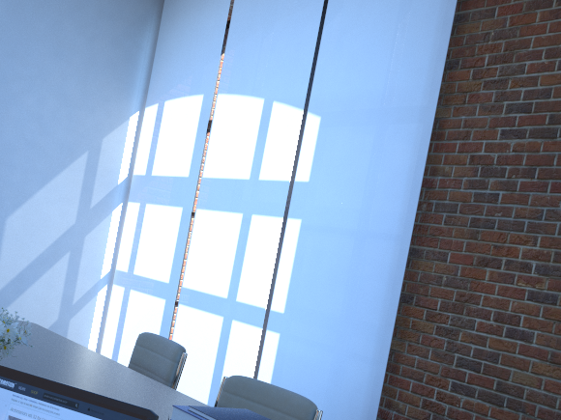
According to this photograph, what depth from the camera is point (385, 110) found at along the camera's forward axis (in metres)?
5.10

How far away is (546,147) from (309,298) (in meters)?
1.83

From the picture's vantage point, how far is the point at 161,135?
7502mm

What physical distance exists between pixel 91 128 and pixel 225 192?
6.18 ft

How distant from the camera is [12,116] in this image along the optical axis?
7311mm

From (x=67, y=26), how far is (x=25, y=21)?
354 millimetres

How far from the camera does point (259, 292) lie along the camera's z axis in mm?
5807

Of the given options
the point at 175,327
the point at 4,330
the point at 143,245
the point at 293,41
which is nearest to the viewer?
the point at 4,330

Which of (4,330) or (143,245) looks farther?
(143,245)

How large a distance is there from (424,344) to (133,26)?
4577 millimetres

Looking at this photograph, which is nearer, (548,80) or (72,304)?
(548,80)

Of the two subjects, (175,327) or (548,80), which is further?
(175,327)

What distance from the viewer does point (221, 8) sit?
7.01 m

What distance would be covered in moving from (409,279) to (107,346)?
3.74m

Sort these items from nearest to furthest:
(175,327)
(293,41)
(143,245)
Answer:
1. (293,41)
2. (175,327)
3. (143,245)

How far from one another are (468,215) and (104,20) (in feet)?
14.5

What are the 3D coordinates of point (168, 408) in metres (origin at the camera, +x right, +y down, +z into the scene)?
(-0.38, 0.67, 2.86)

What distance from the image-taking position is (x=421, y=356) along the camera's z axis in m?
4.56

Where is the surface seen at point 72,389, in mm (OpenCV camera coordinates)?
(-346, 298, 1405)

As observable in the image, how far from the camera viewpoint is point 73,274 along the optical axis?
7654 mm

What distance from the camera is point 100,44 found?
25.3 feet

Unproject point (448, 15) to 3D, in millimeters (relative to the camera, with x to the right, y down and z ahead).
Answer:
(923, -1060, 4822)

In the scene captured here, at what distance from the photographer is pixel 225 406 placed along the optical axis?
3190 millimetres
